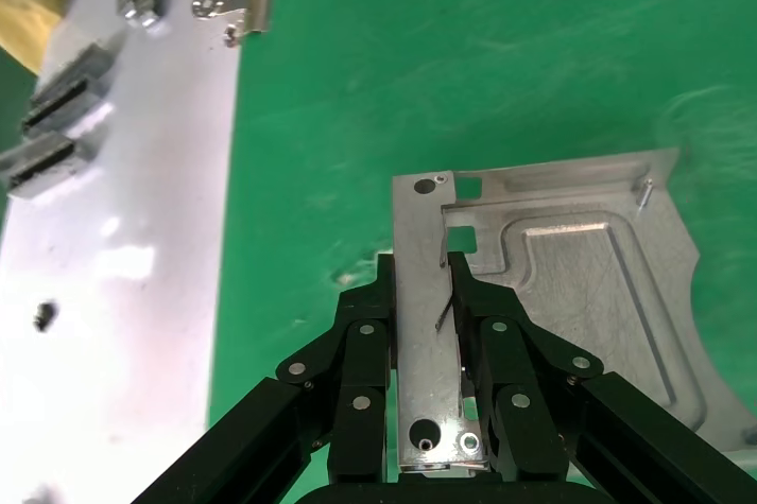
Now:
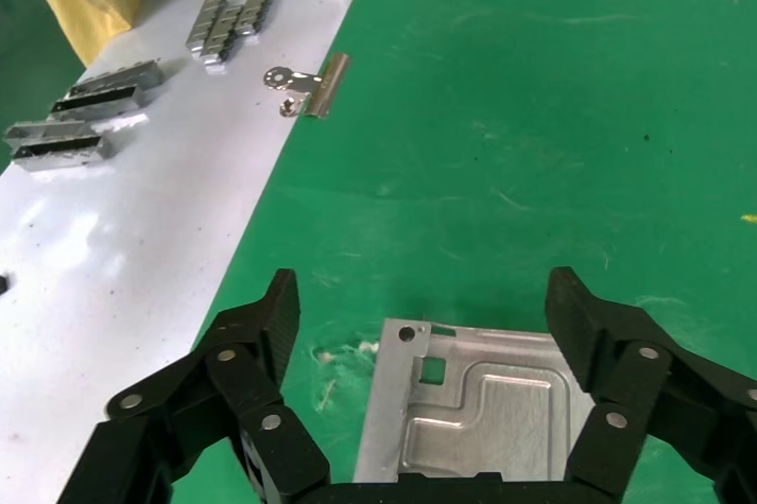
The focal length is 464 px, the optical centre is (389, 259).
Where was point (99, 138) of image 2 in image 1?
[75, 143]
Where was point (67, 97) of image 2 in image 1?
[31, 112]
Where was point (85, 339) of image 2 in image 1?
[136, 335]
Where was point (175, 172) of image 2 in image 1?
[157, 150]
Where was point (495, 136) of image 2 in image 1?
out of view
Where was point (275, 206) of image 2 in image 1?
[248, 143]
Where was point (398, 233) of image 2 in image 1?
[381, 125]
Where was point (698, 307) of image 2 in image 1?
[747, 86]
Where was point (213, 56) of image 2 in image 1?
[149, 15]
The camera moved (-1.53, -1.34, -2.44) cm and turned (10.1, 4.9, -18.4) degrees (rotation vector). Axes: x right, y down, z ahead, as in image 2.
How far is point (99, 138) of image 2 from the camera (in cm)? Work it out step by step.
Same point in image 1: (75, 143)
Lens distortion: small
Corrected for the turn = (75, 143) rotated by (-10.1, -4.9, 18.4) degrees = (73, 122)
Shift in x = 73 − 99 = -26 px
Pixels from centre = 73 − 389 = -316 px
Depth = (focal length × move right − pixels from centre × move ahead) / shift = (464 × (-1.53) − (-316) × (-2.44)) / (-26) = (-709.92 − 771.04) / (-26) = -1480.96 / (-26) = 57.0 cm
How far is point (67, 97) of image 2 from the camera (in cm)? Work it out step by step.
Same point in image 1: (31, 112)
Lens distortion: small
Corrected for the turn = (31, 112) rotated by (-10.1, -4.9, 18.4) degrees = (43, 80)
Shift in x = 43 − 67 = -24 px
Pixels from centre = 43 − 389 = -346 px
Depth = (focal length × move right − pixels from centre × move ahead) / shift = (464 × (-1.53) − (-346) × (-2.44)) / (-24) = (-709.92 − 844.24) / (-24) = -1554.16 / (-24) = 64.8 cm
